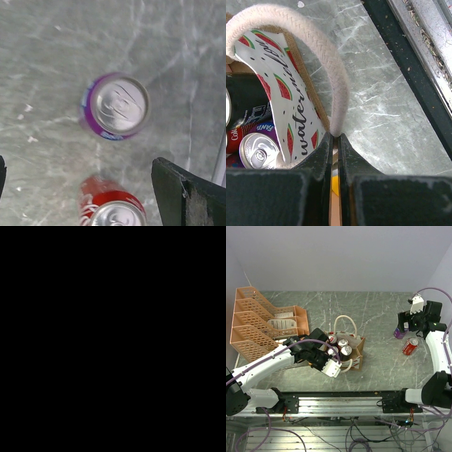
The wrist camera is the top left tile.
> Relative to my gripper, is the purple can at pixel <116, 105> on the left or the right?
Right, that's it.
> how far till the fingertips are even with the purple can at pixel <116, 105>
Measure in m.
Still 0.077 metres.
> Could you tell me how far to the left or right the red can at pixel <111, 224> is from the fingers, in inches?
It's 1.0 inches to the right.
